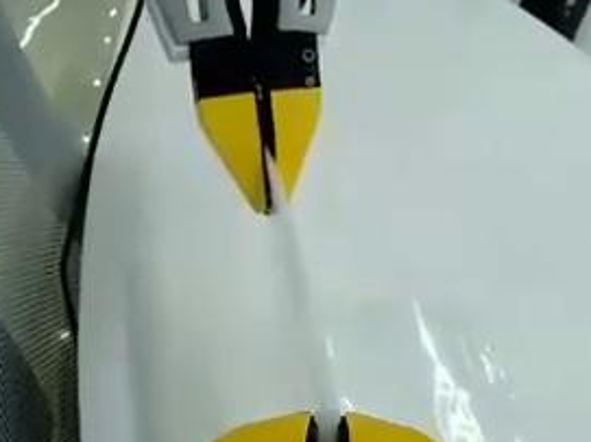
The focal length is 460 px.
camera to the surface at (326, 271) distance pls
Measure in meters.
Roughly 0.299 m from the viewpoint.

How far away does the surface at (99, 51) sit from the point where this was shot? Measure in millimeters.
The camera is 2036 mm from the surface at (99, 51).

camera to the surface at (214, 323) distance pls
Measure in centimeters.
Depth: 25.3 cm.

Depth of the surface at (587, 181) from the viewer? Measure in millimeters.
Maybe 487 mm.

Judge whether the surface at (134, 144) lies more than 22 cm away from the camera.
yes

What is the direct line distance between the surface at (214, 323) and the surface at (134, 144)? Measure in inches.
It comes to 6.8 in.

